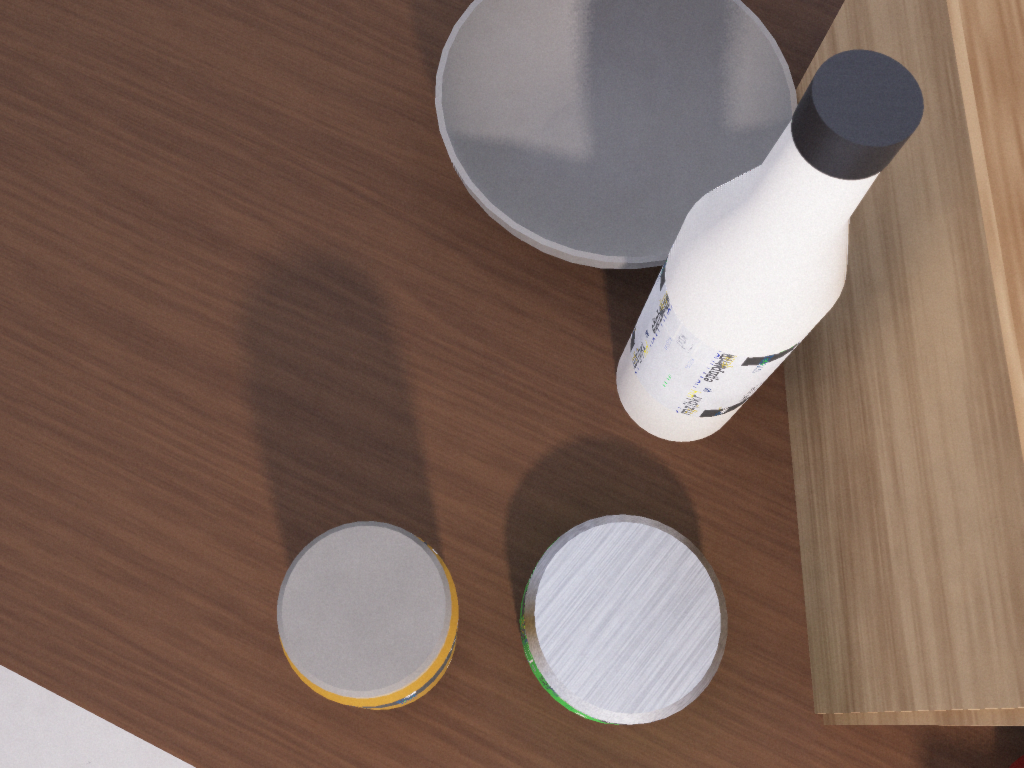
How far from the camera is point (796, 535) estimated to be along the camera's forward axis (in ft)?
1.510

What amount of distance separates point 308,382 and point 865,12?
0.288 m

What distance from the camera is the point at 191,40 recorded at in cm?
52.7

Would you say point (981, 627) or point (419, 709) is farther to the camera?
point (419, 709)

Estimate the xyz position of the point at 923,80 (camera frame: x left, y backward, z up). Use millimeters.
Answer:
(-143, -346, 105)

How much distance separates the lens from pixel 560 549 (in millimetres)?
417

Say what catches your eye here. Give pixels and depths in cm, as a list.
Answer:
- jar (368,615): 33.7 cm
- bottle (765,252): 31.5 cm

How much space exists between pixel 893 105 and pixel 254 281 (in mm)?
318

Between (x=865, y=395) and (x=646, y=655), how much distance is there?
0.135 meters

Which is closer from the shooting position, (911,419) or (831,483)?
(911,419)

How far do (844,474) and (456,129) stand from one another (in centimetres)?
24.0

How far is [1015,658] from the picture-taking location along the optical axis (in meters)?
0.282

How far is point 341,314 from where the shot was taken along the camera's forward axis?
1.582ft

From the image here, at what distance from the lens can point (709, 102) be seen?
51.7cm

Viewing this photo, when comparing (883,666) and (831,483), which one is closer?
(883,666)

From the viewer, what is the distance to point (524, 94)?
0.519 metres

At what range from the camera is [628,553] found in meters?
0.418

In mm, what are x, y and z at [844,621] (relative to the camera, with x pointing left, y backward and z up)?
(-135, -405, -96)
